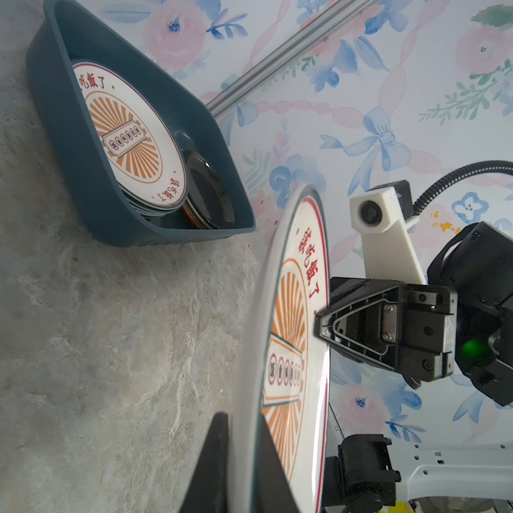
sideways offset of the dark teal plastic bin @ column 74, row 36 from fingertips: left 18.4 centimetres
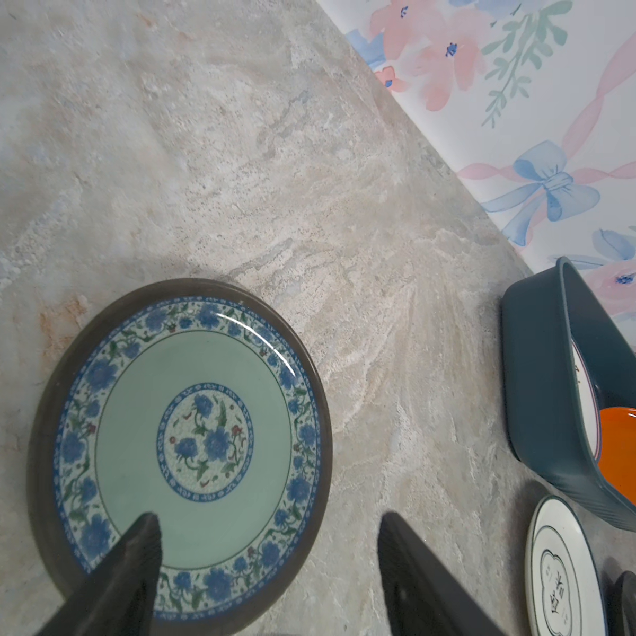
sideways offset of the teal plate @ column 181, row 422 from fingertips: left 4.6 centimetres
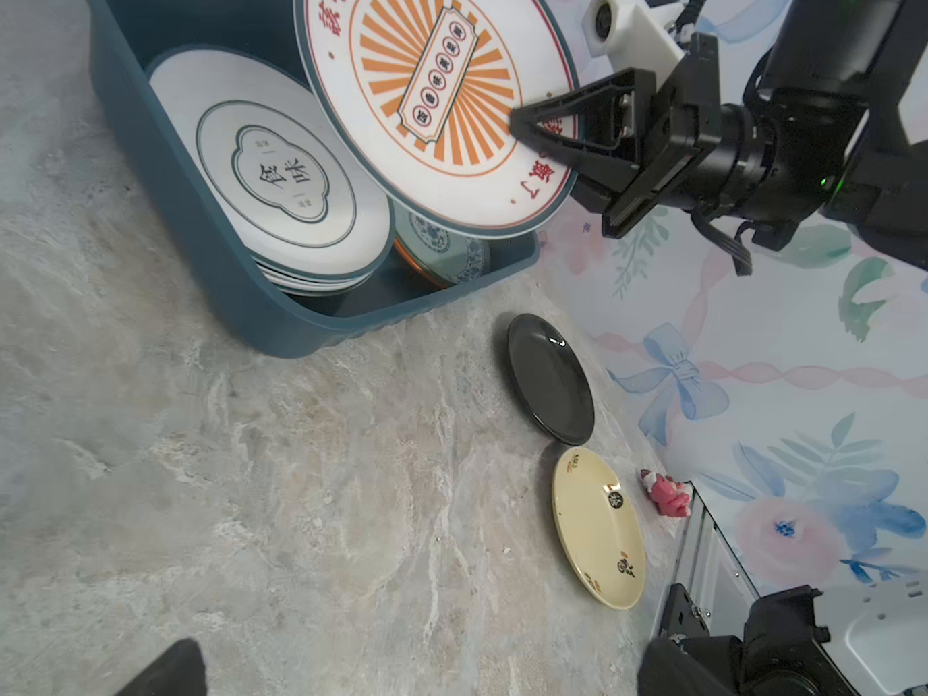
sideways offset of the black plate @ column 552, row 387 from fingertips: right 14.0 centimetres
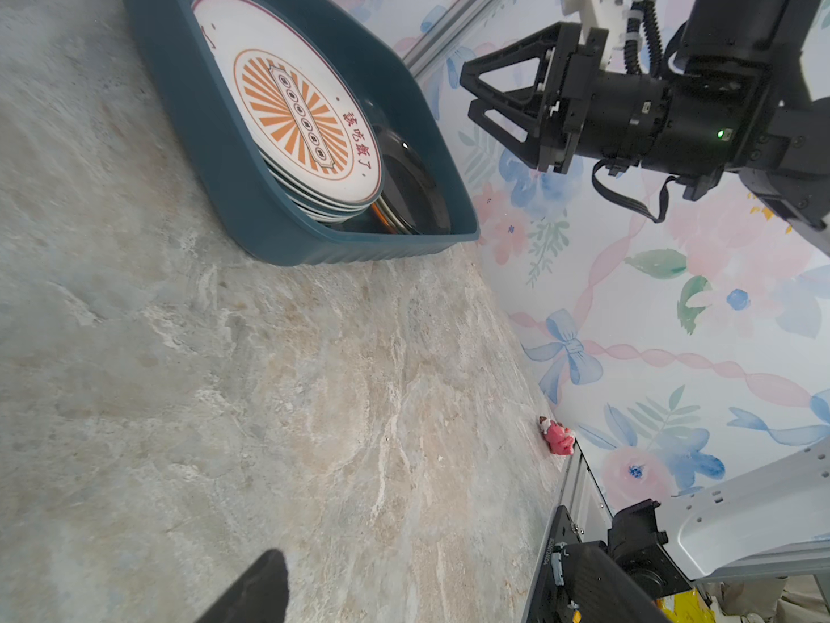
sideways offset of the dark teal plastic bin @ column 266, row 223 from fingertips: left 11.1 centimetres
